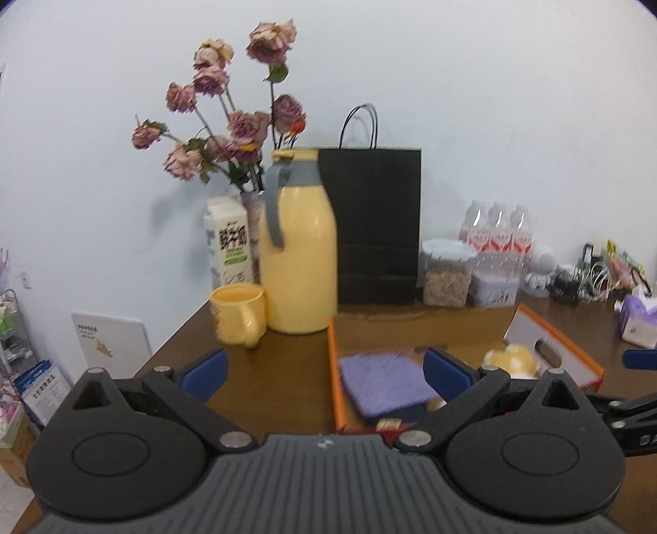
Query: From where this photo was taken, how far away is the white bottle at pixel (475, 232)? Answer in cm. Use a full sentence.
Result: The distance between the lens and the white bottle at pixel (475, 232) is 66.6 cm.
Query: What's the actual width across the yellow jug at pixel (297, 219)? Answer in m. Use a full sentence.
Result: The physical width of the yellow jug at pixel (297, 219) comes out to 0.132 m.
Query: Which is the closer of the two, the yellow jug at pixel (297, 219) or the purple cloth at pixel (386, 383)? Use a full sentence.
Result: Of the two, the yellow jug at pixel (297, 219) and the purple cloth at pixel (386, 383), the one nearest the camera is the purple cloth.
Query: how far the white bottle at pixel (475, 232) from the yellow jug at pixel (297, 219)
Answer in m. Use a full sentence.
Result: distance from the white bottle at pixel (475, 232) to the yellow jug at pixel (297, 219) is roughly 0.441 m
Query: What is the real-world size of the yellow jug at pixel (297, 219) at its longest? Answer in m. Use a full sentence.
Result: The length of the yellow jug at pixel (297, 219) is about 0.315 m.
